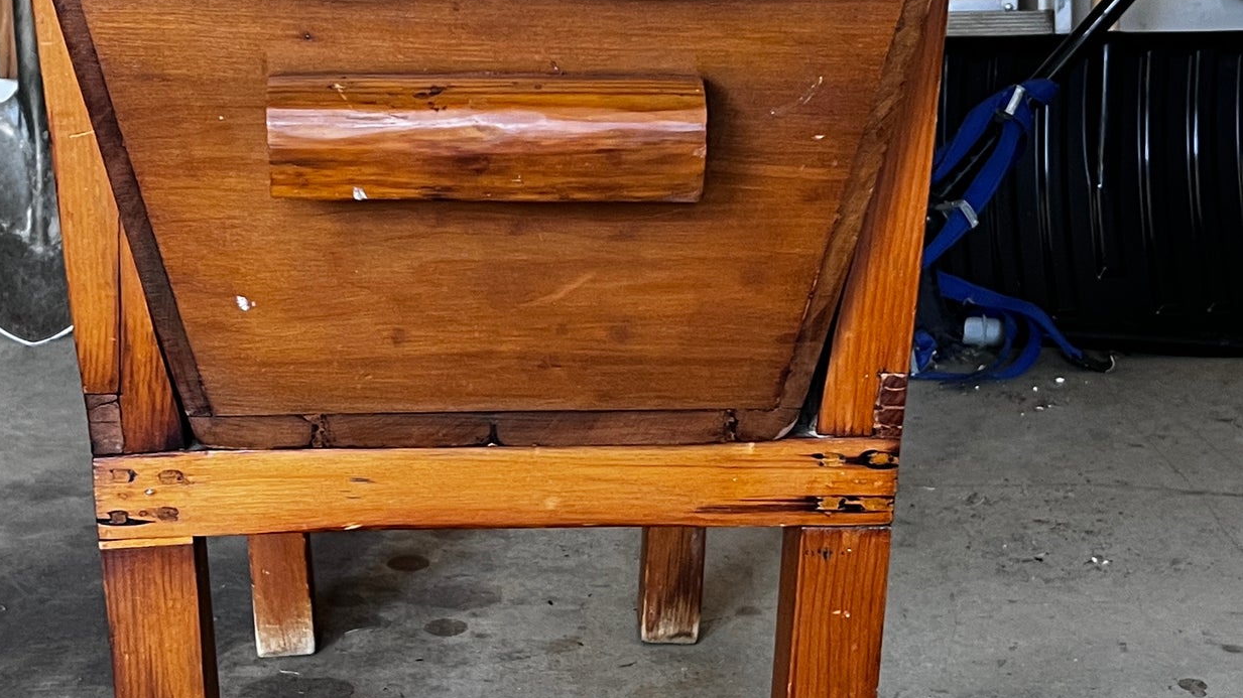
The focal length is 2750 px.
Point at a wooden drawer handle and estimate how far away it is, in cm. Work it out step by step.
Pixel: (488, 137)
Endpoints: (266, 137), (706, 137)
Size in pixels = 706 - 266 = 440 px
Physical size ~ 18.6 cm
Distance = focal length * physical size / size in pixels = 2750 * 18.6 / 440 = 116.3 cm
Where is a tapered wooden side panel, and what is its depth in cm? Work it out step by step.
Pixel: (498, 257)
Endpoints: (117, 195), (878, 164)
Size in pixels = sqrt((878 - 117)**2 + (195 - 164)**2) = 762 px
Physical size ~ 33.6 cm
Distance = focal length * physical size / size in pixels = 2750 * 33.6 / 762 = 121.3 cm
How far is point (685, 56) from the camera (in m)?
1.180
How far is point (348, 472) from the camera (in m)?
1.288
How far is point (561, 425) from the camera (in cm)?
129.3
